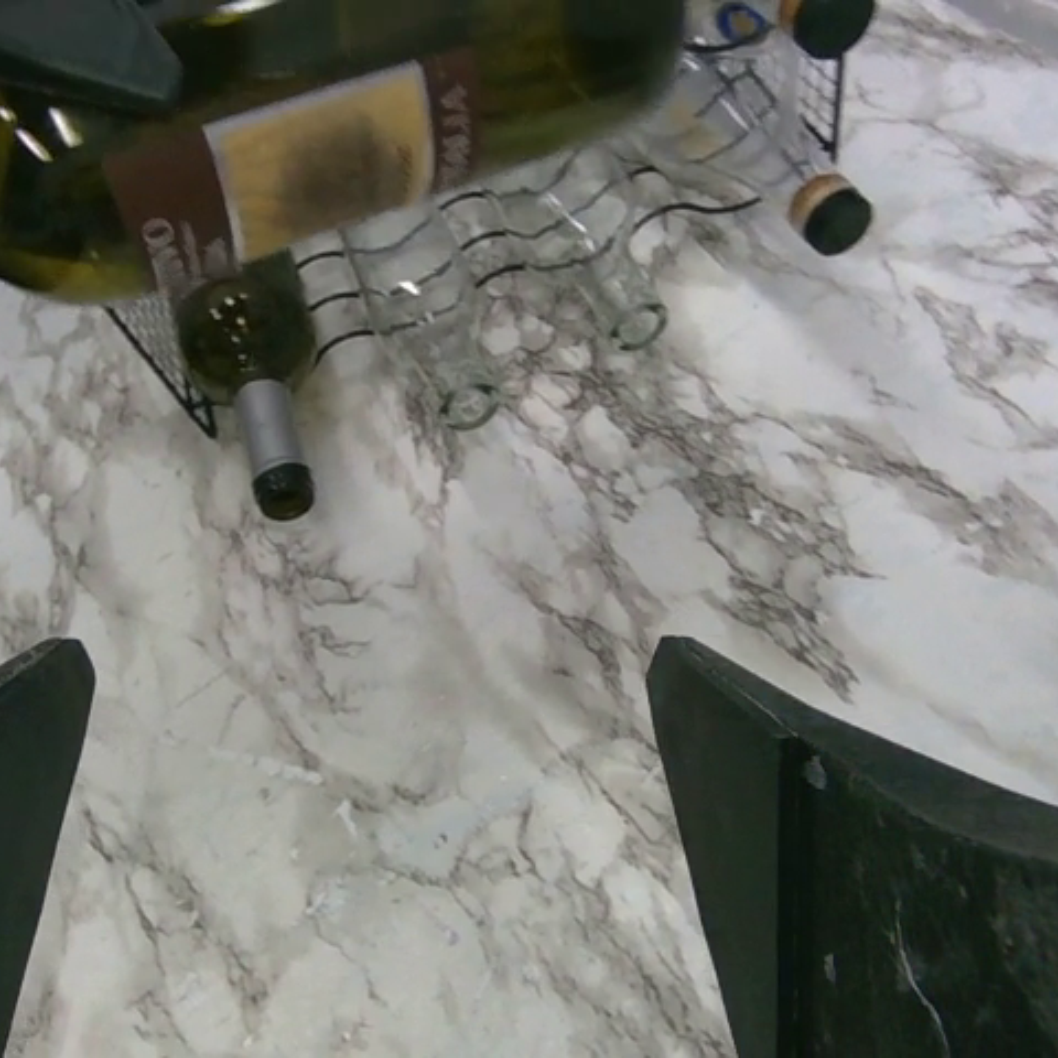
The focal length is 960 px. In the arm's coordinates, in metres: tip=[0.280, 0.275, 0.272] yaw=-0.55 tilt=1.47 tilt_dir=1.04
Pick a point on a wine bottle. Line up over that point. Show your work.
Wine bottle: at (358, 104)
Going straight down, the gripper lands at: (556, 957)
Error right in the picture ≈ -0.007 m
Error up in the picture ≈ 0.157 m
Picture right, in the arm's axes = (cos(yaw), sin(yaw)) = (cos(-0.55), sin(-0.55)) = (0.853, -0.523)
Picture up, in the arm's axes = (-sin(yaw), cos(yaw)) = (0.523, 0.853)
Move = error right × picture right + error up × picture up = -0.007 × (0.853, -0.523) + 0.157 × (0.523, 0.853) = (0.076, 0.138) m
Target = tip + move = (0.280, 0.275) + (0.076, 0.138) = (0.356, 0.413) m
Distance to move = √(0.076² + 0.138²) = 0.158 m
Lined up before the move (within 0.02 m)? 0.158 ≥ 0.02, so no
